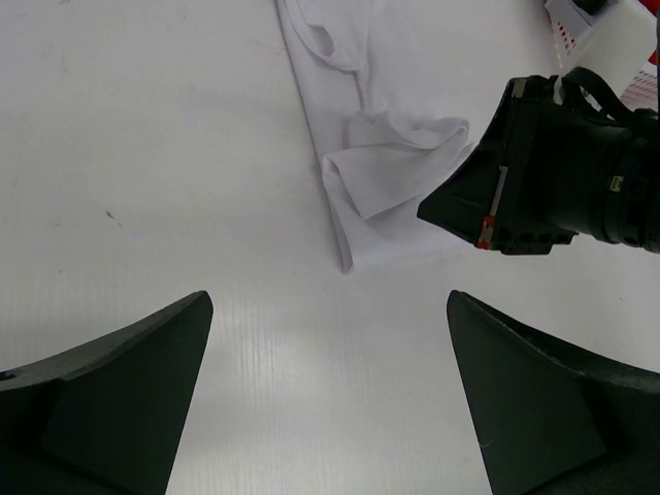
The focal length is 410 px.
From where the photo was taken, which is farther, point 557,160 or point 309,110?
point 309,110

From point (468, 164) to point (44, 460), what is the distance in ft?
0.822

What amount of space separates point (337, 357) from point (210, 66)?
0.281 metres

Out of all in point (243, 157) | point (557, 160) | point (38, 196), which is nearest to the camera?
point (557, 160)

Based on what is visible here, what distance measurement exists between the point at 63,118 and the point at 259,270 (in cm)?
18.9

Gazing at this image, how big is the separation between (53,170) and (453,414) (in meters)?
0.397

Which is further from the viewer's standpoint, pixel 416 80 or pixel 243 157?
pixel 416 80

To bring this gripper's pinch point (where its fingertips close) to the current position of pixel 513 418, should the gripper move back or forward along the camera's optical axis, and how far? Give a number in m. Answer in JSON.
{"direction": "back", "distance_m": 0.056}

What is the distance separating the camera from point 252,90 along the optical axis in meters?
0.369

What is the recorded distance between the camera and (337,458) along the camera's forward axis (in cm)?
32.5

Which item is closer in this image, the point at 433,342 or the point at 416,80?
the point at 433,342

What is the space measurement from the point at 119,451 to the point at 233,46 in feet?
1.214

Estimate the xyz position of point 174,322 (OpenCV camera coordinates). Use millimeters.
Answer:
(-42, 21, 116)

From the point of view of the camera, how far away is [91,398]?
0.251 ft

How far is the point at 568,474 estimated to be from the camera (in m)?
0.071

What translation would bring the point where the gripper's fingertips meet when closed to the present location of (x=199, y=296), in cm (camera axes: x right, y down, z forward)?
(-4.1, -0.1, -0.9)

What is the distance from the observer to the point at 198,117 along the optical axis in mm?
344

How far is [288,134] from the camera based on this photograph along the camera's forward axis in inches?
14.66

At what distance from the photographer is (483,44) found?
0.515m

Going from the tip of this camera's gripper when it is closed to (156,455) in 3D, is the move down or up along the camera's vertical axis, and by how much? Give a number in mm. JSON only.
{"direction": "down", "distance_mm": 36}

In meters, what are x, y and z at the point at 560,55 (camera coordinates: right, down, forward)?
(0.345, -0.281, 0.561)

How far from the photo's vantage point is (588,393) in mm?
65

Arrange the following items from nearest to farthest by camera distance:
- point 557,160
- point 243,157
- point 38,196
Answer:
point 557,160 → point 38,196 → point 243,157

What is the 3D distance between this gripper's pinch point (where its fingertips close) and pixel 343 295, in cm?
21.1

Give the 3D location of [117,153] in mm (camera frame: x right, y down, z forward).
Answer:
(-160, -76, 313)

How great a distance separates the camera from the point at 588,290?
19.10 inches

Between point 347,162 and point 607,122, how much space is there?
0.208 m
